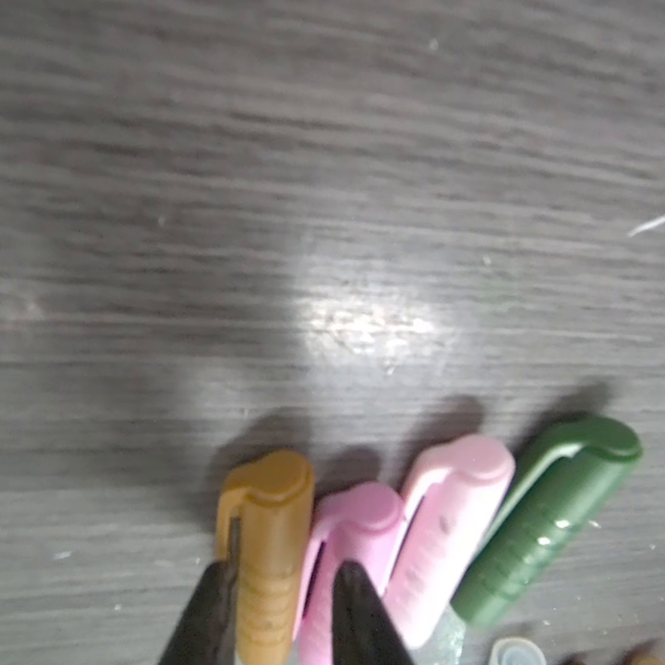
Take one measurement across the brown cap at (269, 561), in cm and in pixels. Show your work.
Physical size ≈ 1.7 cm
Edges: (215, 554), (302, 566)
Size in the image = √((302 − 215)² + (566 − 554)²) = 88 px
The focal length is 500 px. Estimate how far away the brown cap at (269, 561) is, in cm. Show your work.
Distance = focal length × physical size / size in the image = 500 × 1.7 / 88 = 9.7 cm
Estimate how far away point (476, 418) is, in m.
0.100
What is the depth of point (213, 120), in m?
0.061
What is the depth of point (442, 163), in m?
0.070
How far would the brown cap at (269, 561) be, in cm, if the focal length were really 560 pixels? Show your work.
Distance = focal length × physical size / size in the image = 560 × 1.7 / 88 = 10.8 cm
